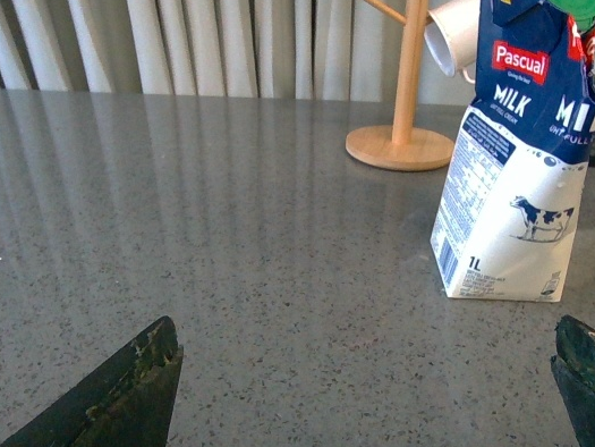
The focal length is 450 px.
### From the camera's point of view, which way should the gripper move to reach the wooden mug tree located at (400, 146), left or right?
Right.

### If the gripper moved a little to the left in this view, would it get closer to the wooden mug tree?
No.

